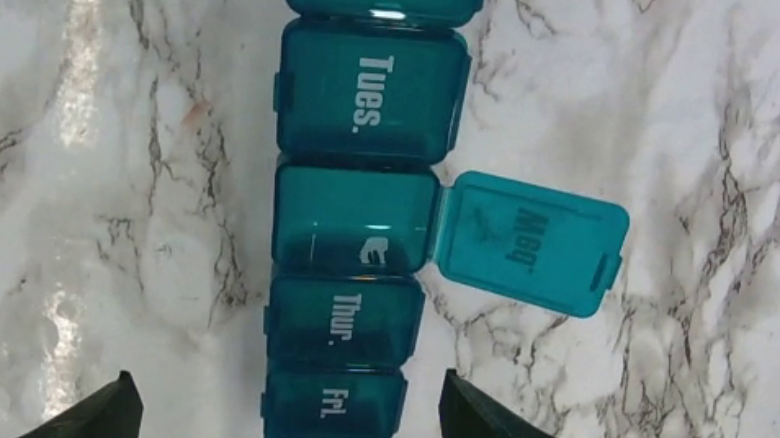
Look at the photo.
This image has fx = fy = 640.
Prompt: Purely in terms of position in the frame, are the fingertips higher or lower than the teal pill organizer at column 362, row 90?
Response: lower

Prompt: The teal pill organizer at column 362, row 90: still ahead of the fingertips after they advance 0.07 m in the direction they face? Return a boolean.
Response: false

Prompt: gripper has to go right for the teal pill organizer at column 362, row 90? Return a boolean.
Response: true

